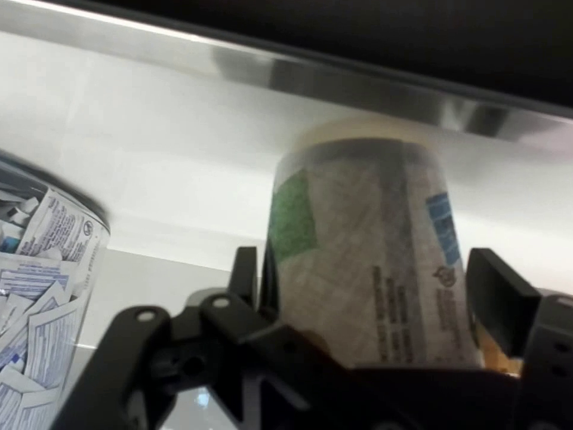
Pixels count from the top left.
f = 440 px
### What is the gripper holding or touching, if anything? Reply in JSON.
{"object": "clear container with printed paper packets inside"}

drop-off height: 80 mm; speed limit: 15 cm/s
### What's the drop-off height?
80 mm

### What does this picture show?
A black robotic gripper is around a clear container with printed paper packets inside, in front of a pale surface, with another container of packets at the left.

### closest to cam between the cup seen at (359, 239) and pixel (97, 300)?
The cup seen at (359, 239)

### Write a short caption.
A black gripper at a clear container of printed packets.

